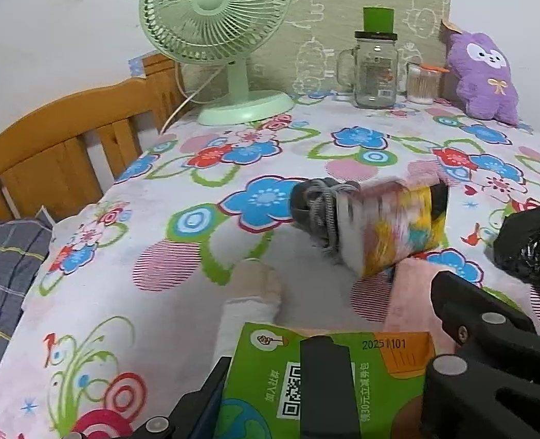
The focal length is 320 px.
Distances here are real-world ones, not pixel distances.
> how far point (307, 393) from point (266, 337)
~1.1 in
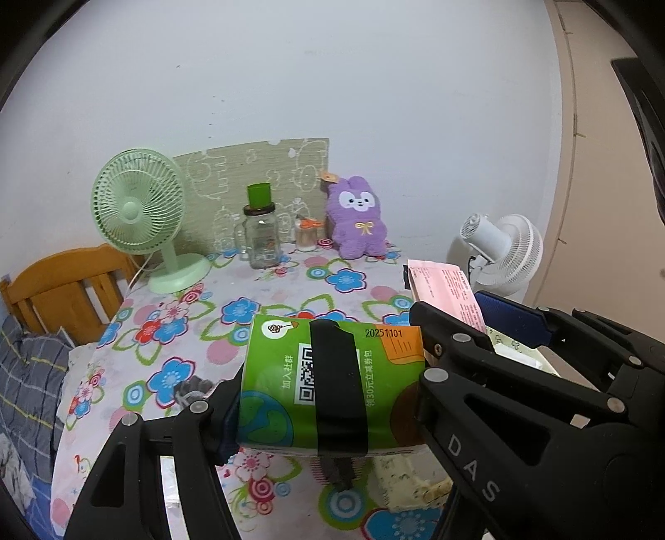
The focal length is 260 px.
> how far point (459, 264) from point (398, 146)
~20.4 in
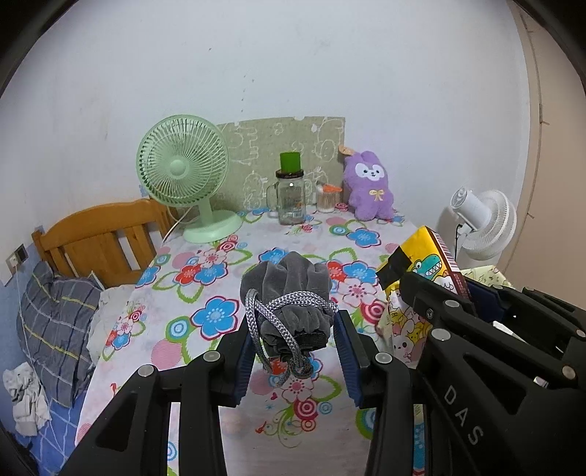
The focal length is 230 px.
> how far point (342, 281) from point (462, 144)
~30.9 in
